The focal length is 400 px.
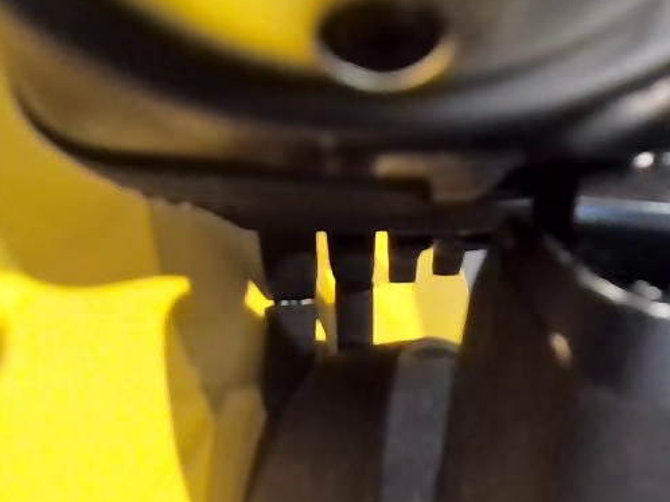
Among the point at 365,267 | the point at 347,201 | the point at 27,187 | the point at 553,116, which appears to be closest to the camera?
the point at 553,116

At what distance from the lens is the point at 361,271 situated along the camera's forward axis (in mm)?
132

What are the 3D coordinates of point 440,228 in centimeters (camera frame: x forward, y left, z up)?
(8.3, -2.2, 0.5)

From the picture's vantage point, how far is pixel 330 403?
0.328 feet

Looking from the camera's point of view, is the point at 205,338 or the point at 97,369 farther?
the point at 205,338

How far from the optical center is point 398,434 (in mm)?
85

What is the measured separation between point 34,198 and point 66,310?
24 mm

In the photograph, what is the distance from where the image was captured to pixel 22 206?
90 millimetres

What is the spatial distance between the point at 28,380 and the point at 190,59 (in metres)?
0.070

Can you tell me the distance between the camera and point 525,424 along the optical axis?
4.8 cm

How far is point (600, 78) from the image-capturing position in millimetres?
42

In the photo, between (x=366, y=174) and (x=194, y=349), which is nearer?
(x=366, y=174)

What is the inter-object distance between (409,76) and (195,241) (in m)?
0.087

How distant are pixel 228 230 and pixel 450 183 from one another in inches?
3.38

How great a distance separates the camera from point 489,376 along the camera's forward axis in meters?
0.056

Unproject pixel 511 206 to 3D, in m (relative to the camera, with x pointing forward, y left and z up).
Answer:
(0.065, -0.030, 0.007)

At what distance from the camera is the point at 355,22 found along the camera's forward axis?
0.143 ft

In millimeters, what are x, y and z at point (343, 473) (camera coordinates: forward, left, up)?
(85, -2, -50)

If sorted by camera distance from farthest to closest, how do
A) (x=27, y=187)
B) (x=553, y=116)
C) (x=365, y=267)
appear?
(x=365, y=267), (x=27, y=187), (x=553, y=116)

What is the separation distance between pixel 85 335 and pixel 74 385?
0.010m

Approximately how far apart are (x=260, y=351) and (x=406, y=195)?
79 millimetres

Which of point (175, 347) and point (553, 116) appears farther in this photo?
point (175, 347)

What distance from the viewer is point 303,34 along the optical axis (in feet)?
0.148
